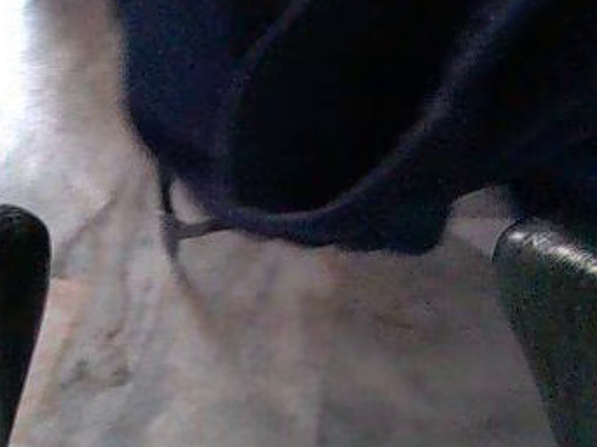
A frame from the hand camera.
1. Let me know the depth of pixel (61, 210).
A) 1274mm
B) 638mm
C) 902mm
C)
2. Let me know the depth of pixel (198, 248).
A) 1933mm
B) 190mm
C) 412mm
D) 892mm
D)
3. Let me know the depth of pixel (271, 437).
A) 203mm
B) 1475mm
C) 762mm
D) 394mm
C)
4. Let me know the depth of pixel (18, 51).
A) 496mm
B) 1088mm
B)
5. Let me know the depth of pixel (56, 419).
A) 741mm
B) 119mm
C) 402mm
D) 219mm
A)
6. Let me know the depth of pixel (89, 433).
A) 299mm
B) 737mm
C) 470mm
B)
